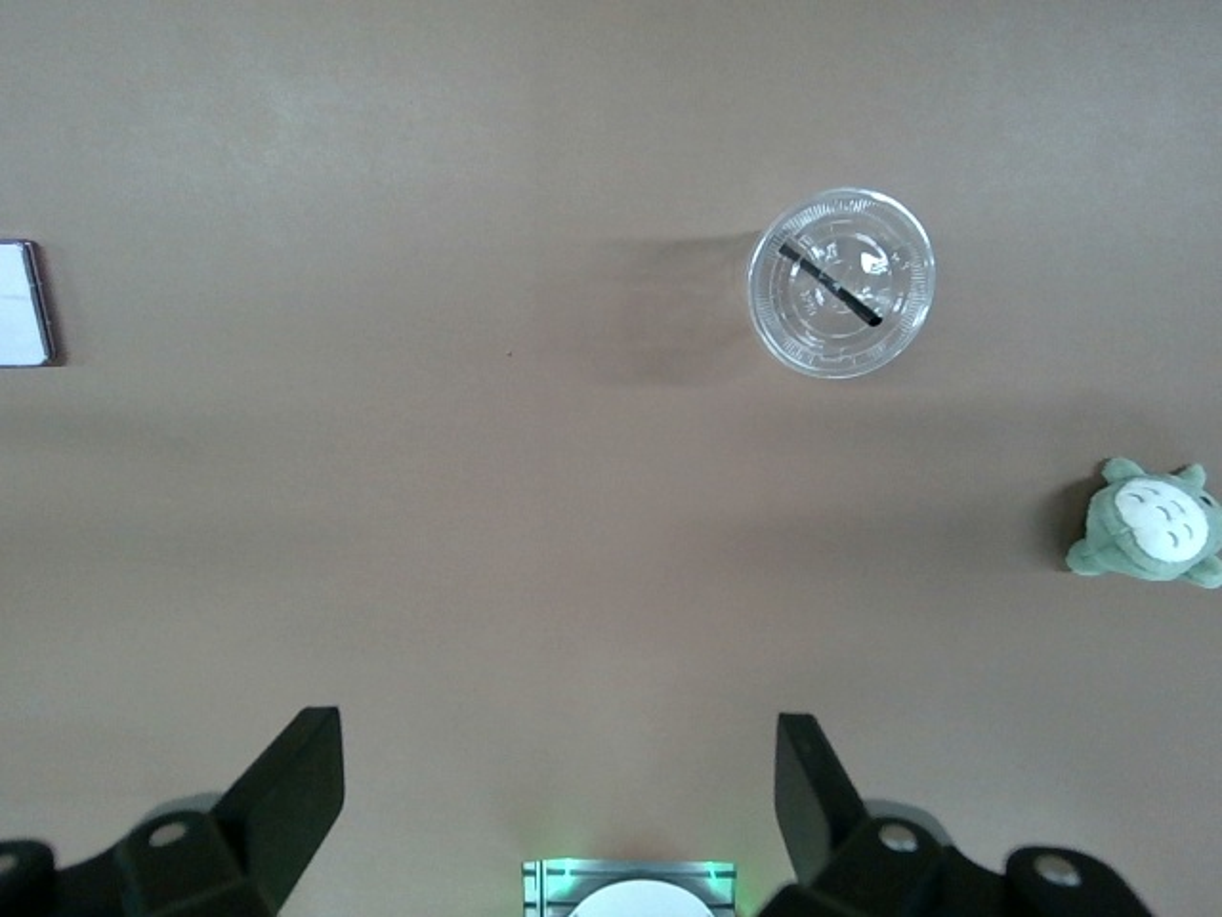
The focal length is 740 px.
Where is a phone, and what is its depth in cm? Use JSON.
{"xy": [21, 302], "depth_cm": 51.1}
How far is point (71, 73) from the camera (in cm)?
48.3
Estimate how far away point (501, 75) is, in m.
0.485
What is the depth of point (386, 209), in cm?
50.9
